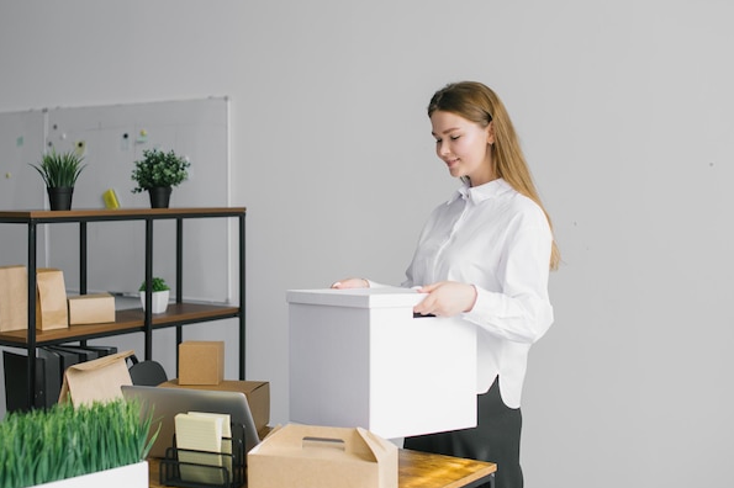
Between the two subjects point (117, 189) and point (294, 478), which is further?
point (117, 189)

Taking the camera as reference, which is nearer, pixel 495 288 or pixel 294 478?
pixel 294 478

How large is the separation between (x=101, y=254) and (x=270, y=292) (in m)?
1.03

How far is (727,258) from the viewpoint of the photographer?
2.96 metres

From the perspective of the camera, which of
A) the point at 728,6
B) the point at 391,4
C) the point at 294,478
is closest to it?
the point at 294,478

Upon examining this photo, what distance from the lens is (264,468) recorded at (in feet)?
5.10

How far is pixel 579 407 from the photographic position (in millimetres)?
3240

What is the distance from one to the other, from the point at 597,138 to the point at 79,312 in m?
2.07

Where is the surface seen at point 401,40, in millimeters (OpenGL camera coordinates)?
(139, 822, -3586)

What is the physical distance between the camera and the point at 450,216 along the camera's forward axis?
2.26 m

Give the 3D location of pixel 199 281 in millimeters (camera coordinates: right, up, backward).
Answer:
(-795, -178, -4219)

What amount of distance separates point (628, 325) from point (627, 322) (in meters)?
0.01

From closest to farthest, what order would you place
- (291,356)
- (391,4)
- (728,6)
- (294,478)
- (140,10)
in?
(294,478) < (291,356) < (728,6) < (391,4) < (140,10)

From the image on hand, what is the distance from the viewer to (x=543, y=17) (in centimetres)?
326

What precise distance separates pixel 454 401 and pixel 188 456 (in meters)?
0.53

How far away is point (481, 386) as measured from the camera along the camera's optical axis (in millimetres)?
2063

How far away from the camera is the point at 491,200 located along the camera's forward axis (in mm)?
2132

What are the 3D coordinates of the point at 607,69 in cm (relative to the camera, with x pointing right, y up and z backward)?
(85, 62, -315)

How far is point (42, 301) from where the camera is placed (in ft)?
10.7

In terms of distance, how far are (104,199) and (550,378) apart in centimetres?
246

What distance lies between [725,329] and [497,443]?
1263 mm

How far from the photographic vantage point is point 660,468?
10.2ft
